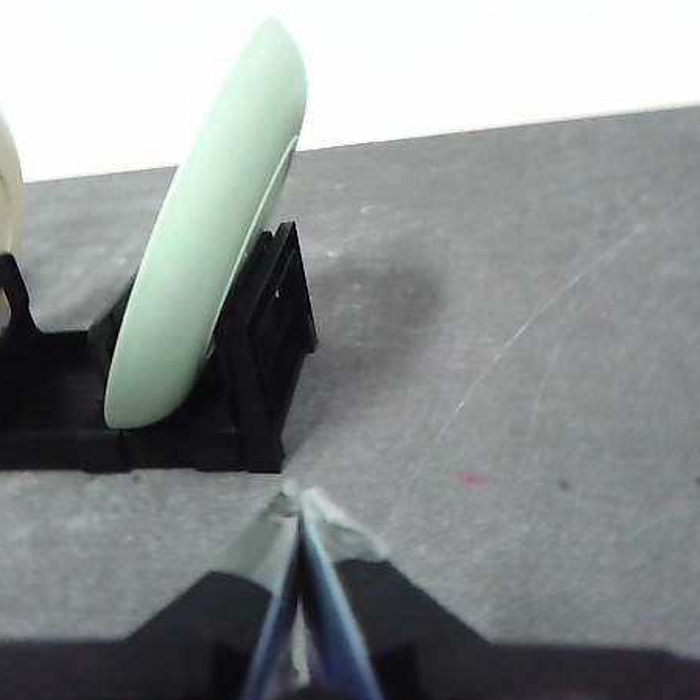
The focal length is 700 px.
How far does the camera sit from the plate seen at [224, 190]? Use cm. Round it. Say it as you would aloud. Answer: Twenty-five centimetres
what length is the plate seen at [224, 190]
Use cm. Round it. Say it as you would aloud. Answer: Seventeen centimetres
